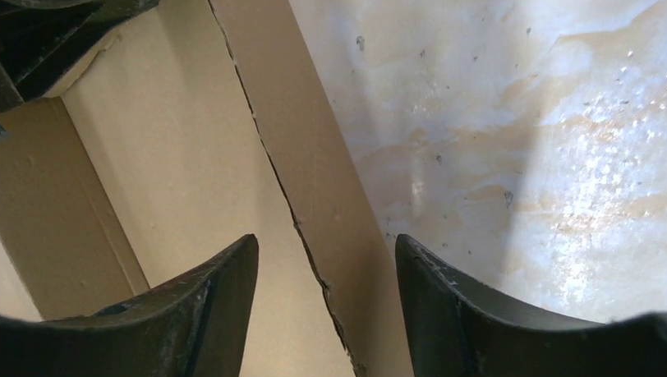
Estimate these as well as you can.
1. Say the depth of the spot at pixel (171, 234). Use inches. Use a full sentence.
The spot at pixel (171, 234) has a depth from the camera of 8.8 inches.
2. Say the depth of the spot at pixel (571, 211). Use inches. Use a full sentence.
The spot at pixel (571, 211) has a depth from the camera of 5.0 inches.
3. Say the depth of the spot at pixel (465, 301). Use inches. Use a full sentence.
The spot at pixel (465, 301) has a depth from the camera of 3.1 inches.
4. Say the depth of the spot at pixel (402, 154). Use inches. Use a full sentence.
The spot at pixel (402, 154) has a depth from the camera of 5.9 inches.
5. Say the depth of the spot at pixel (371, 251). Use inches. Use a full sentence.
The spot at pixel (371, 251) has a depth from the camera of 5.8 inches.
